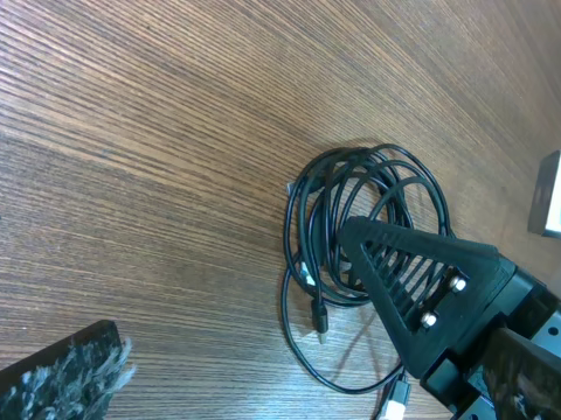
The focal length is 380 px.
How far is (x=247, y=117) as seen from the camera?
20.7cm

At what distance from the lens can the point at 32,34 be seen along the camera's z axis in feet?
0.503

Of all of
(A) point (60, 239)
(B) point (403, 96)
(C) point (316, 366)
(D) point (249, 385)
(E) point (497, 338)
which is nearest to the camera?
(E) point (497, 338)

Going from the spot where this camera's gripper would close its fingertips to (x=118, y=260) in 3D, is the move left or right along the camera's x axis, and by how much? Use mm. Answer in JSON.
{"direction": "left", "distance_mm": 79}

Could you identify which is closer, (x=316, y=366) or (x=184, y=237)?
(x=184, y=237)

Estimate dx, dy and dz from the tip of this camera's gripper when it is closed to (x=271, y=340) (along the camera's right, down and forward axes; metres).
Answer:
(-0.011, 0.043, 0.130)

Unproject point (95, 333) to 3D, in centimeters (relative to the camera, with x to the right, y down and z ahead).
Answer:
(-4.1, 2.8, 8.8)

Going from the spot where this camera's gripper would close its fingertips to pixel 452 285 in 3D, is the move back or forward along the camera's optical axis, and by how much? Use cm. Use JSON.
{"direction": "forward", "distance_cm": 6.8}

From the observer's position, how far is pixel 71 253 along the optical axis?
0.542ft

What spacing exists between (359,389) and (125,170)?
0.217m

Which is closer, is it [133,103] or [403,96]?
[133,103]

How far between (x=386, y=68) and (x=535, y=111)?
0.850 ft

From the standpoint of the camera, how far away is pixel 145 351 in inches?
7.28

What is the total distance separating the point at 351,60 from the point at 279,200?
107 millimetres

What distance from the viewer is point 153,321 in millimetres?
186

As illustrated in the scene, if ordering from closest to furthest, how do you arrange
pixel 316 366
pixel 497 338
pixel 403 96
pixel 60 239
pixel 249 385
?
pixel 497 338, pixel 60 239, pixel 249 385, pixel 316 366, pixel 403 96

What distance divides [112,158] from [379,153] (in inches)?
6.68

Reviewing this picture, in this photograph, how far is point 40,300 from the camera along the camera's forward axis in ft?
0.525

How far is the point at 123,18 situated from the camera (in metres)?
0.170

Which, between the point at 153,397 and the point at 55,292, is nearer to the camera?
the point at 55,292

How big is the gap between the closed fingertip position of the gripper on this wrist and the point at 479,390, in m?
0.096

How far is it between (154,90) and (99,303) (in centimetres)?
10.0

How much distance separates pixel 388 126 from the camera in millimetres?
272

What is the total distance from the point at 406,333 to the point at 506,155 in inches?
11.61

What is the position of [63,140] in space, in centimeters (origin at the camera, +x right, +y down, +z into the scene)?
(-8.8, -2.8, 16.1)

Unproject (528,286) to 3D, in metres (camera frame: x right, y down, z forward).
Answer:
(0.104, 0.032, 0.150)

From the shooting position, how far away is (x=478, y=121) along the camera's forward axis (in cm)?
34.1
